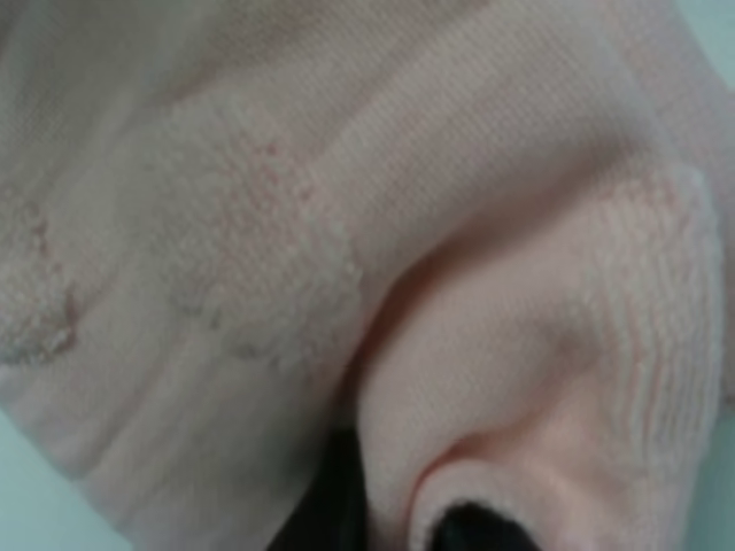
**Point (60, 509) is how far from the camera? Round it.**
13 cm

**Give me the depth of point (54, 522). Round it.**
13 cm

